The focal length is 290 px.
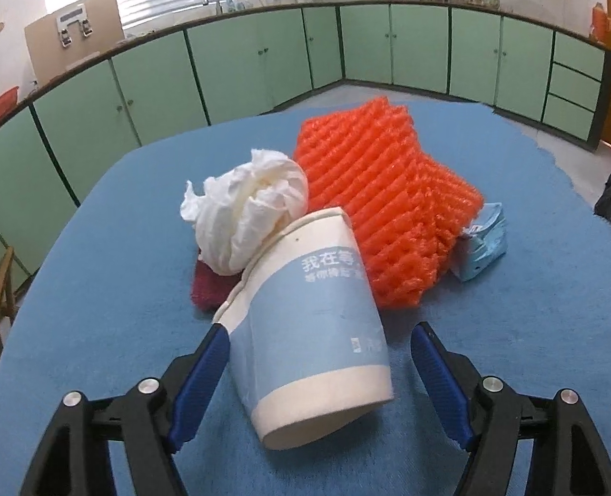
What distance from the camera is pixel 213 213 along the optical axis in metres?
0.127

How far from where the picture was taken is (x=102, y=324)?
0.530 ft

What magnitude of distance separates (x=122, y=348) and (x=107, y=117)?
1.409 m

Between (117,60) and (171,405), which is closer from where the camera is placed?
(171,405)

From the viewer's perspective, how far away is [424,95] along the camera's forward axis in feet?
6.055

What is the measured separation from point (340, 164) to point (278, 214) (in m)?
0.044

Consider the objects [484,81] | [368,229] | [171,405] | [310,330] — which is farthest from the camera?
[484,81]

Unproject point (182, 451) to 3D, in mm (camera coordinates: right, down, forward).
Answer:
(-59, 95, 103)

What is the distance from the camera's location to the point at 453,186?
0.130 meters

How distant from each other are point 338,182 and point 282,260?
1.97 inches

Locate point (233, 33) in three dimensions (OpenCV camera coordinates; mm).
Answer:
(-431, -1234, 1313)

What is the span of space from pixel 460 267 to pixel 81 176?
5.009 ft

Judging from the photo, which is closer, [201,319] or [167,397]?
[167,397]

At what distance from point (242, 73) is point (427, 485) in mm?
1874

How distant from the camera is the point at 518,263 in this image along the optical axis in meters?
0.149

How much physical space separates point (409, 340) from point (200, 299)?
0.114m

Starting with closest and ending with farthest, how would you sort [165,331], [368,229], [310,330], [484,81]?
[310,330]
[368,229]
[165,331]
[484,81]

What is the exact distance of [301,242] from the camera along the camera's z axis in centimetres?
10.4

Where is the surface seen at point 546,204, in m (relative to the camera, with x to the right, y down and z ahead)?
(0.199, -0.037, 0.180)

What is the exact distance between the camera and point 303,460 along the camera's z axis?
3.86 inches

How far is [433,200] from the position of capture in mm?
127

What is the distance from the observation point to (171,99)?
1.268m

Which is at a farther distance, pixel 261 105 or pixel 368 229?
pixel 261 105
